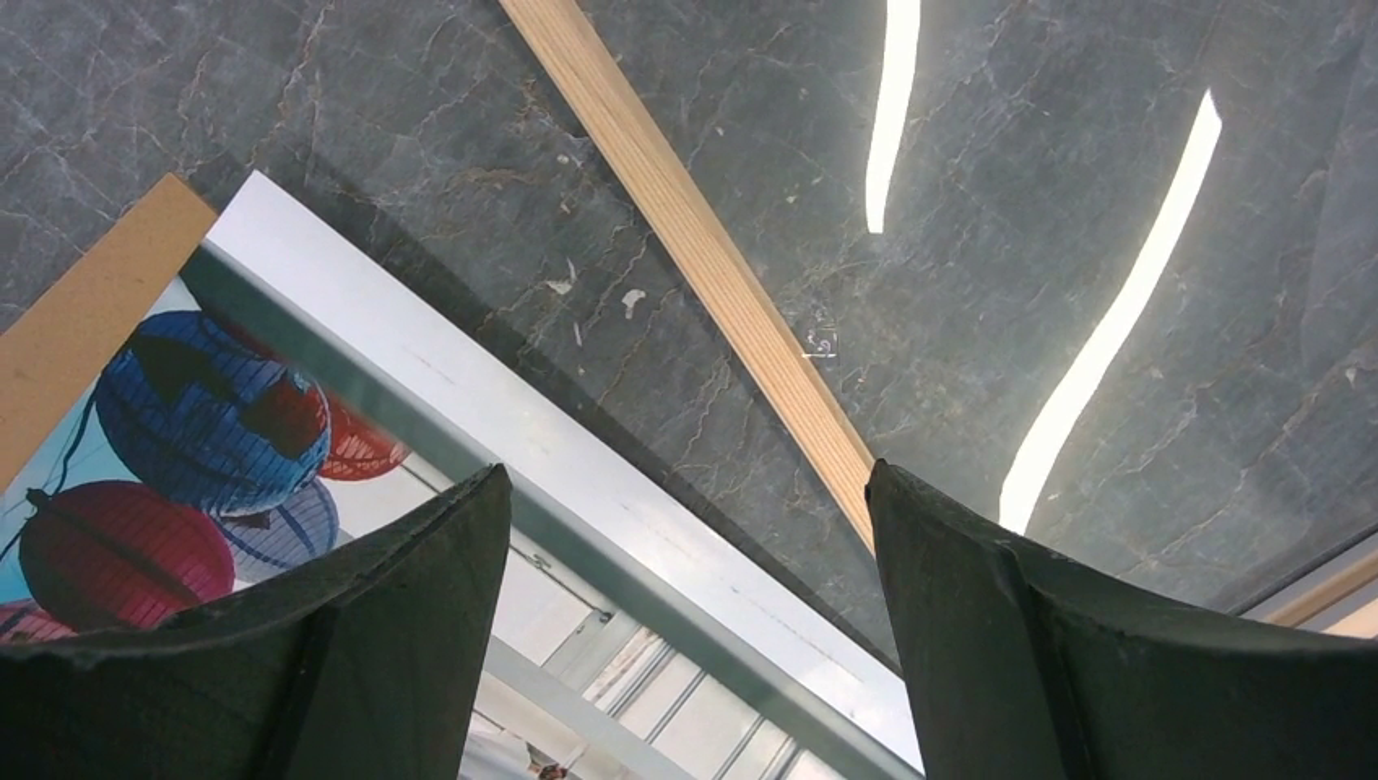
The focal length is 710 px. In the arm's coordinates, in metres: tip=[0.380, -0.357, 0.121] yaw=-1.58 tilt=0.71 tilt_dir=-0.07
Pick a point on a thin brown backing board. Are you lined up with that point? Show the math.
Thin brown backing board: pixel (59, 345)
Going straight down, the gripper lands at: (680, 393)
Gap right in the image ≈ -0.189 m
Gap up in the image ≈ 0.023 m
Image right, in the arm's axes = (cos(yaw), sin(yaw)) = (cos(-1.58), sin(-1.58)) = (-0.009, -1.000)
Image up, in the arm's axes = (-sin(yaw), cos(yaw)) = (1.000, -0.009)
Move = gap right × image right + gap up × image up = -0.189 × (-0.009, -1.000) + 0.023 × (1.000, -0.009) = (0.025, 0.189) m
Goal = tip + move = (0.380, -0.357) + (0.025, 0.189) = (0.405, -0.168) m
Distance to move = √(0.025² + 0.189²) = 0.191 m
Lined up (within 0.02 m)? 0.191 ≥ 0.02, so no
